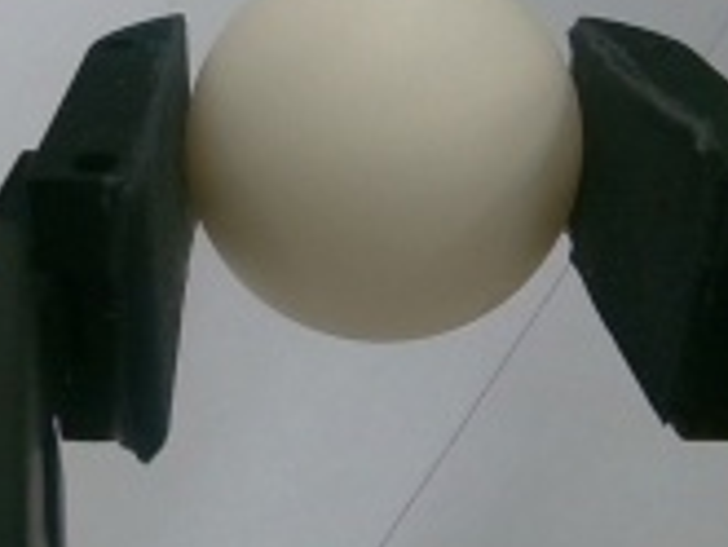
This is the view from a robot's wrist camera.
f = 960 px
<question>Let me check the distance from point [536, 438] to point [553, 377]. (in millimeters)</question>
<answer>19 mm</answer>
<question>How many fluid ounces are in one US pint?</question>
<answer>16 fluid ounces</answer>
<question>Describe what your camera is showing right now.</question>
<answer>A smooth, round, cream-coloured object is held between two dark gripper fingers, with a plain light grey surface behind it that has a thin line across it.</answer>
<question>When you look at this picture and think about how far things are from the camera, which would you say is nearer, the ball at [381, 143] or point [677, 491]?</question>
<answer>the ball at [381, 143]</answer>
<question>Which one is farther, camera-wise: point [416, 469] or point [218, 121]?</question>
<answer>point [416, 469]</answer>
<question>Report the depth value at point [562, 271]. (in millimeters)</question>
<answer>281 mm</answer>
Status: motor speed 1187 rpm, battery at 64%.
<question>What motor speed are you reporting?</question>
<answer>1187 rpm</answer>
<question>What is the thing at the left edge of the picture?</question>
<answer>It's one of my dark gripper fingers.</answer>
